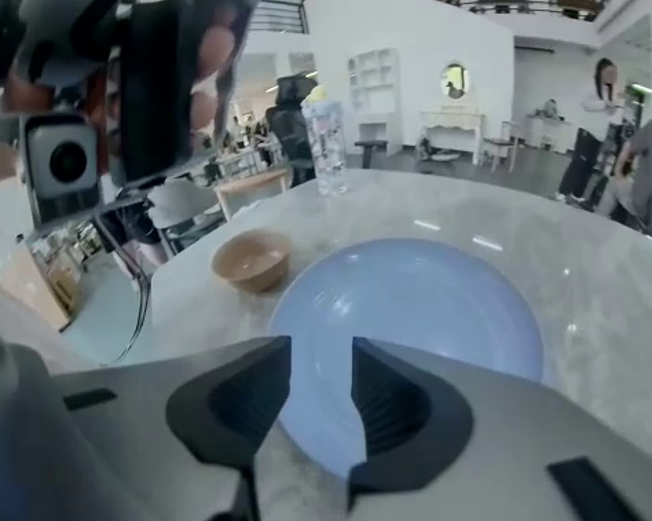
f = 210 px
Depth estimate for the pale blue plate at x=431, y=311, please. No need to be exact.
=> roughly 22 cm
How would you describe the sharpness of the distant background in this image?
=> Somewhat soft and blurry
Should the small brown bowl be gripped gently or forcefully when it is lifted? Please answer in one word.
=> Gently
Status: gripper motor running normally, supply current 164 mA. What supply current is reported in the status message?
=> The reported supply current is 164 mA.
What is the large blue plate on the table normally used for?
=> Serving or holding food
